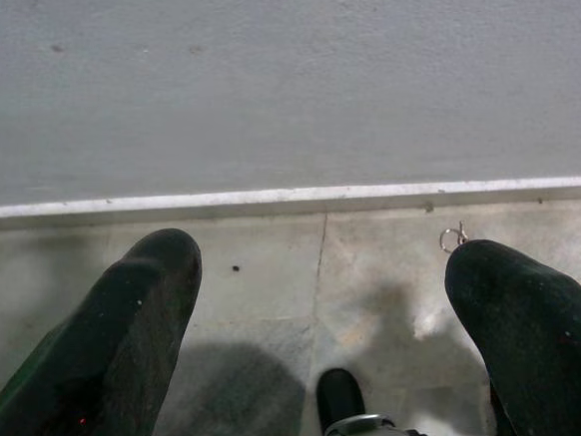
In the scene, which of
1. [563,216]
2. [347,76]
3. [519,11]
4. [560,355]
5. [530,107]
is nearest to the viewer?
[560,355]

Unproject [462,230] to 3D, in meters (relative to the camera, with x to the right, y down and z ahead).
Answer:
(0.294, 0.022, 0.685)

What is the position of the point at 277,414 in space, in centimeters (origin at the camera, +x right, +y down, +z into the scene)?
(-2.1, 30.9, 63.3)

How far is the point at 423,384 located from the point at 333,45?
559mm

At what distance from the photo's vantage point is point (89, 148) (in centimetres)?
41.4

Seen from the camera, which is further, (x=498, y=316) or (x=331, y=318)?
(x=331, y=318)

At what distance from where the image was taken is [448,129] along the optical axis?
41.6cm

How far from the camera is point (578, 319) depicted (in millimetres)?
63

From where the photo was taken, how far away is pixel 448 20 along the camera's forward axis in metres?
0.257

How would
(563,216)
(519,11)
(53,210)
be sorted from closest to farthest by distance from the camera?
(519,11) < (53,210) < (563,216)

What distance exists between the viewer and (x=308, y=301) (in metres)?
0.664

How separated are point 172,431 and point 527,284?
68.2 cm

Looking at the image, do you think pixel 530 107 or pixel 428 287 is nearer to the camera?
pixel 530 107

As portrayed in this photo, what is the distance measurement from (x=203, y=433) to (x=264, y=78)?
559mm

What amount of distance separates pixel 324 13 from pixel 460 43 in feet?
0.342

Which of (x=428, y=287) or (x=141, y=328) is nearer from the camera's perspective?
(x=141, y=328)

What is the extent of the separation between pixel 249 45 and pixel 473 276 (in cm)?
23.2

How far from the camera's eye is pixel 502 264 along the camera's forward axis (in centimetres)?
8.4

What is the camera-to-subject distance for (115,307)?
6.6cm

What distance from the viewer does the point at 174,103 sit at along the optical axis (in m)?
0.338

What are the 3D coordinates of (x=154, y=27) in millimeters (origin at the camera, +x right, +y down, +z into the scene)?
(-84, -118, 250)

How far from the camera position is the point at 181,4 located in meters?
0.233

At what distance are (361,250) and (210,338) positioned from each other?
28.6 cm
